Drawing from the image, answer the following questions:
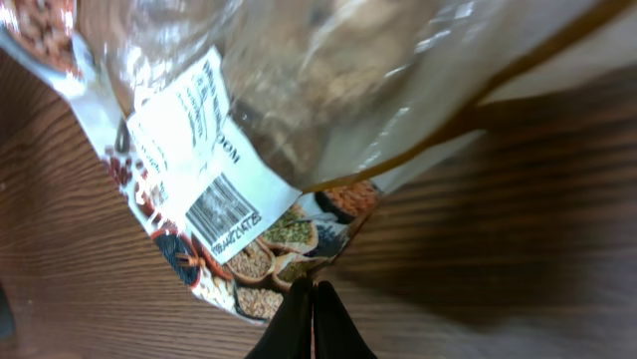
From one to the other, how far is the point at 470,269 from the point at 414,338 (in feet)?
0.100

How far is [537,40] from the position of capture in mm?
71

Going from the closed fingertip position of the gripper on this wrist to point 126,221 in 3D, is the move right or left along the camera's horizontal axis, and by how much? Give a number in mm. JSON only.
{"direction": "left", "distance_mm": 99}

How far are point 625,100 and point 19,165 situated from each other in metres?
0.308

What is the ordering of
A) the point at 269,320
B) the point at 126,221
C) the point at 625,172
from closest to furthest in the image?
the point at 625,172, the point at 269,320, the point at 126,221

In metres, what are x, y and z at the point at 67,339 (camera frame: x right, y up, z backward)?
(-0.194, -0.126, -0.249)

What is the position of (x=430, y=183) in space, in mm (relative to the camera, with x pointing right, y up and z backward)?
(32, -2, -90)

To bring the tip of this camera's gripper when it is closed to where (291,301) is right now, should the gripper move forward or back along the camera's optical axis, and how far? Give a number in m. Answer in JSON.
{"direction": "back", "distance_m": 0.019}

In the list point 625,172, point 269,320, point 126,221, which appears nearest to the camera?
point 625,172

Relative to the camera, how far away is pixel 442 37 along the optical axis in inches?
3.03

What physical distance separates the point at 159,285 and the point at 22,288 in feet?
0.667

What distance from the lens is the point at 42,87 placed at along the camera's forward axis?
7.11 inches

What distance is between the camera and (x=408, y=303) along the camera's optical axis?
0.101 metres

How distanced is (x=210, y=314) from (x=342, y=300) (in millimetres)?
74

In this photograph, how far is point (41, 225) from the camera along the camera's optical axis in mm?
224

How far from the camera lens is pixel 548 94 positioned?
2.86 inches

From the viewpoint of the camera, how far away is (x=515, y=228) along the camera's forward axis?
8.2 cm

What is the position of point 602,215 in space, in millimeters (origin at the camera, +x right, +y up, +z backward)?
(65, -9, -73)

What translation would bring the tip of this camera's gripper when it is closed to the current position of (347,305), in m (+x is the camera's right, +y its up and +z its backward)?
(0.011, -0.009, -0.016)

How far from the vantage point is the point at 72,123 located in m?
0.173

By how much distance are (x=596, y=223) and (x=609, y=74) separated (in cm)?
3.3

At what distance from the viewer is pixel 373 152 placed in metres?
0.087

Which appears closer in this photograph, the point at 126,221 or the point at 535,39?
the point at 535,39

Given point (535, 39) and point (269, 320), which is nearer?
point (535, 39)

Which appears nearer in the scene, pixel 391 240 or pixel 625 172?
pixel 625 172

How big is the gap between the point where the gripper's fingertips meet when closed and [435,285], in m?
0.036

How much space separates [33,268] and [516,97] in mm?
331
